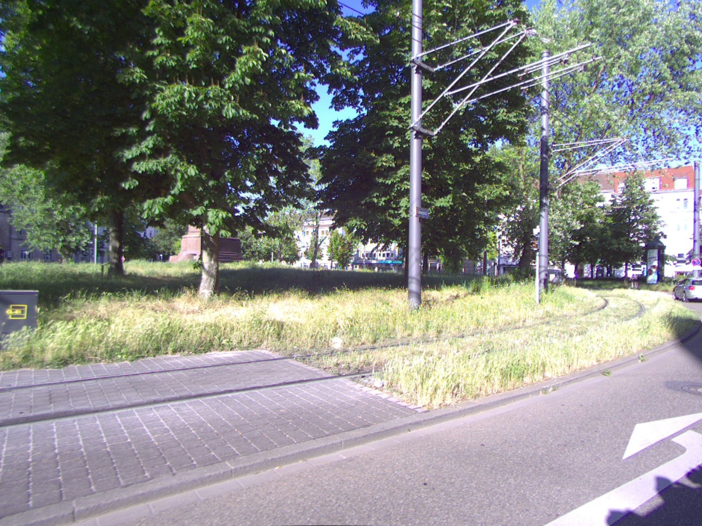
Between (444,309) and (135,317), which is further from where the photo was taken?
(444,309)

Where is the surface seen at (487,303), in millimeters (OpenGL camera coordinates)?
(4282, -1251, -13878)

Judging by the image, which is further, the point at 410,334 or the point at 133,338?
the point at 410,334

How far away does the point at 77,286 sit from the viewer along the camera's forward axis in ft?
38.6

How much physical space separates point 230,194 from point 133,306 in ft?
12.3

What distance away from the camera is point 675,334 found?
1049cm

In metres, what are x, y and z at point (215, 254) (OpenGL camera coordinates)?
(-3.78, 0.22, -11.84)

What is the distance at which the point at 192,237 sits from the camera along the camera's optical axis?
1463 inches

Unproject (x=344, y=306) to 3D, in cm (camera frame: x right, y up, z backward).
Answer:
(-17, -105, -1095)

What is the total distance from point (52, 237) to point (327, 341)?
167ft

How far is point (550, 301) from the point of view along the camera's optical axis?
16.3 metres

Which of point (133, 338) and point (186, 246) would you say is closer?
point (133, 338)

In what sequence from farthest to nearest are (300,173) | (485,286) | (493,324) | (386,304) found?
(485,286) → (300,173) → (493,324) → (386,304)

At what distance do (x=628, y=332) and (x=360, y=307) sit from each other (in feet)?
18.2

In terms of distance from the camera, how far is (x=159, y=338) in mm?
7136

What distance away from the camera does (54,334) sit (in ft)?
21.0

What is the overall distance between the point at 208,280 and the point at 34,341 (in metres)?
5.57

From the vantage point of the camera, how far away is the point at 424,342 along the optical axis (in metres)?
8.47

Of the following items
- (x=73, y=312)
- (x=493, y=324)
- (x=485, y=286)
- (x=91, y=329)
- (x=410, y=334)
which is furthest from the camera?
(x=485, y=286)

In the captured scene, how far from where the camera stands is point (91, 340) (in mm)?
6562

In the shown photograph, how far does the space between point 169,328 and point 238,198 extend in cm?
408

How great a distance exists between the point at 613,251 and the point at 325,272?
5022 cm

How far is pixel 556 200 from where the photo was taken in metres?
30.4
